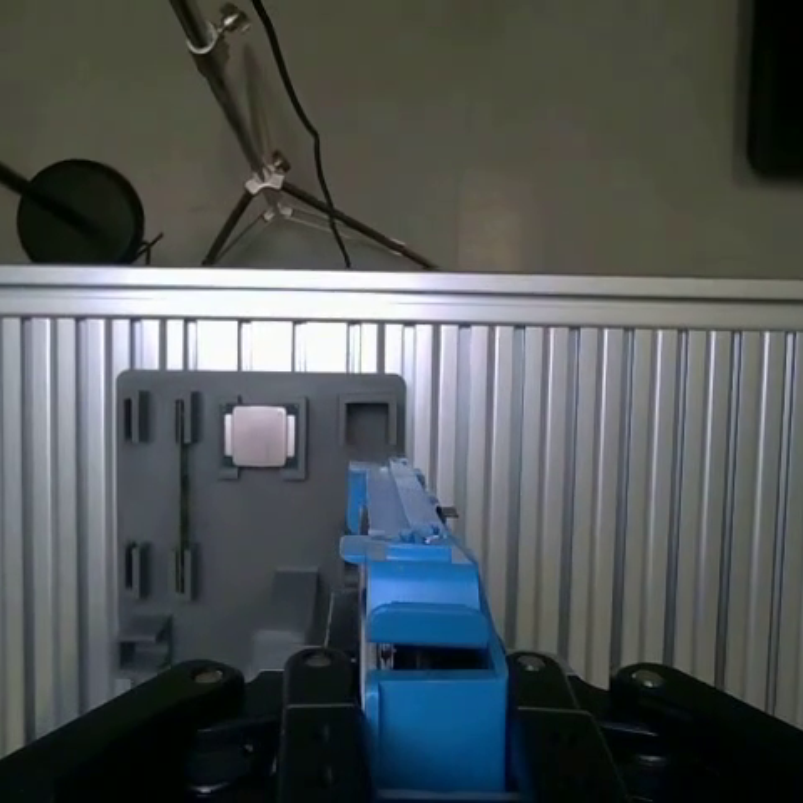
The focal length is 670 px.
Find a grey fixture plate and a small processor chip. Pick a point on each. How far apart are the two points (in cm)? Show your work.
Grey fixture plate: at (163, 504), depth ≈ 47.0 cm
Small processor chip: at (263, 439), depth ≈ 46.0 cm
Gap across the image ≈ 8.6 cm
Depth gap = 47.0 - 46.0 = 1.0 cm
Straight-line distance = √(gap across the image² + depth gap²) = √(8.6² + 1.0²) = 8.7 cm
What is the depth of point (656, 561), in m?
0.484
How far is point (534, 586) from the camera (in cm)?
48.4
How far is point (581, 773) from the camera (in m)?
0.081
